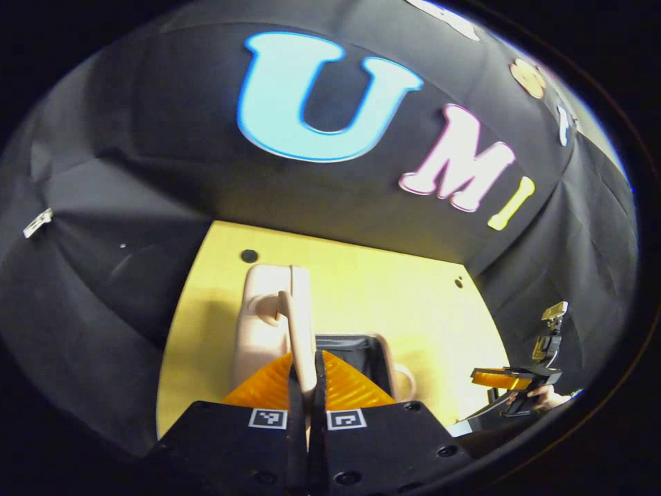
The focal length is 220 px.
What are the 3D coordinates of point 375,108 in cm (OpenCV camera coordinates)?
(9.2, -30.3, 34.3)

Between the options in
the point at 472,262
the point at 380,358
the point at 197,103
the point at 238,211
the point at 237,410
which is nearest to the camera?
the point at 237,410

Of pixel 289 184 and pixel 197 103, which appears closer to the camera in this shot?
pixel 197 103

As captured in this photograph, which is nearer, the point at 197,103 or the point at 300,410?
the point at 300,410

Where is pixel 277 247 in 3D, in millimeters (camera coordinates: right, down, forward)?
(-165, -2, 678)

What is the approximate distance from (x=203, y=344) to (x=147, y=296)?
1.286ft

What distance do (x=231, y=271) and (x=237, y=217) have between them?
0.580 feet

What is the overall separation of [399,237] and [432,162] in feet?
1.05

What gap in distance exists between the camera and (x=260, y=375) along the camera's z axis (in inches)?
3.66

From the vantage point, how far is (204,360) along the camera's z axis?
1.173 feet

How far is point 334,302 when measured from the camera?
1.950 feet

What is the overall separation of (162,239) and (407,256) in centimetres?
89.5

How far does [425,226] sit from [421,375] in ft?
1.71

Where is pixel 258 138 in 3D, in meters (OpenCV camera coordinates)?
(-0.134, -0.239, 0.365)

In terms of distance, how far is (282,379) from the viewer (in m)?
0.09

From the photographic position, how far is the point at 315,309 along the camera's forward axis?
1.834 ft

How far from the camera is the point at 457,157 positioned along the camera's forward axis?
1.516ft

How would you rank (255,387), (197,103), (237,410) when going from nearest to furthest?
(237,410) < (255,387) < (197,103)

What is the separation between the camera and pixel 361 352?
0.45 metres

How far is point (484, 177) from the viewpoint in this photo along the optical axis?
20.49 inches

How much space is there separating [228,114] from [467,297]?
1.06 metres

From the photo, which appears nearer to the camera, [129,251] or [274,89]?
[274,89]

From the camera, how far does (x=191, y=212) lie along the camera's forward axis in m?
0.54
